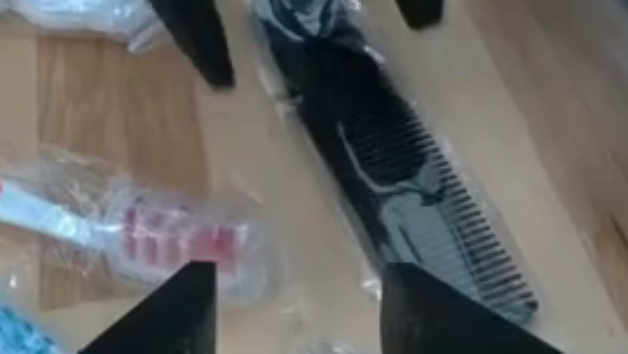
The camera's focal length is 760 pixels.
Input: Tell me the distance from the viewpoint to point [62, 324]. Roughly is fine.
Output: Its depth is about 18 cm.
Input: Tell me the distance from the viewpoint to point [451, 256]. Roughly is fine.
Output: Its depth is about 19 cm.
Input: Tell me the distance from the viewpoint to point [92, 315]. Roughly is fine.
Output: Its depth is about 18 cm.
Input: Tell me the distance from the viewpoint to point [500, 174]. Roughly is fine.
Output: Its depth is about 21 cm.
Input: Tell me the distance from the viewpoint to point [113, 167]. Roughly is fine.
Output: Its depth is about 20 cm.
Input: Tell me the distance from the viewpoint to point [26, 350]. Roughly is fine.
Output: Its depth is about 16 cm.
